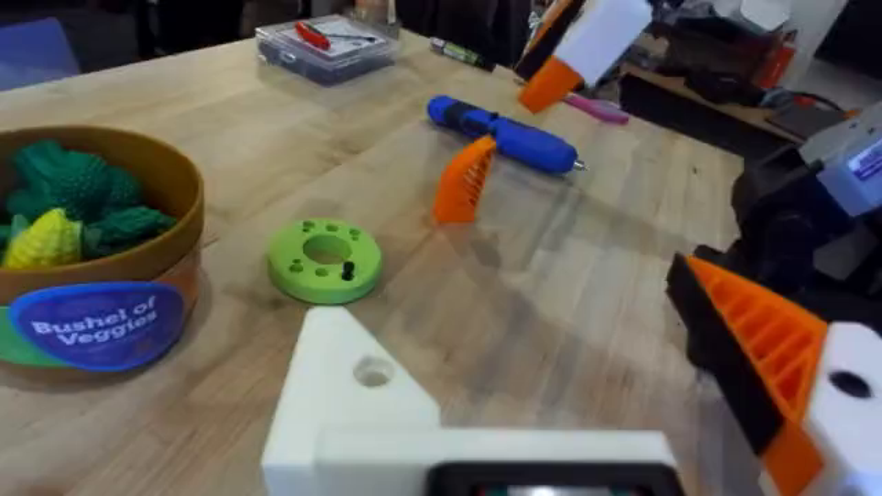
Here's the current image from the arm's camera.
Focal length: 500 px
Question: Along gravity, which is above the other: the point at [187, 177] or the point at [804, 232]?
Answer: the point at [804, 232]

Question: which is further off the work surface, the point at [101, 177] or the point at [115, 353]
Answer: the point at [101, 177]

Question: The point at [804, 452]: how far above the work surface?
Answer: about 0.213 metres

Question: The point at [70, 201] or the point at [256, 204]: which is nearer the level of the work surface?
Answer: the point at [256, 204]

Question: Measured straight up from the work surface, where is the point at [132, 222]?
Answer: about 0.096 metres

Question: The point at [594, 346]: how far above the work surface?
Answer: about 0.000 metres

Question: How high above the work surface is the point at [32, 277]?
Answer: about 0.095 metres

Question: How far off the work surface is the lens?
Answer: about 0.275 metres

